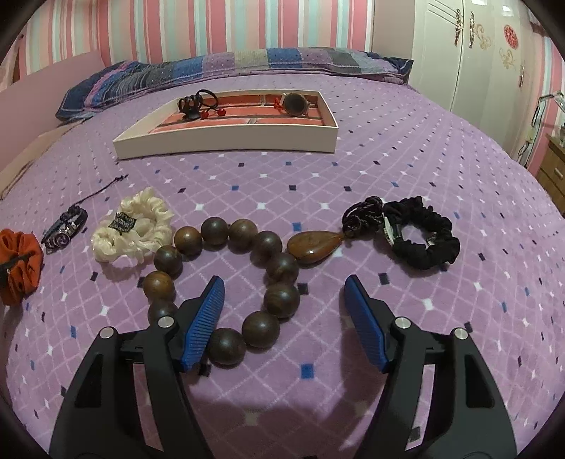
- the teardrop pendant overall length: 3.6 cm
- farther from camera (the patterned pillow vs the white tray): The patterned pillow
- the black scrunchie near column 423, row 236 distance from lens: 14.9 cm
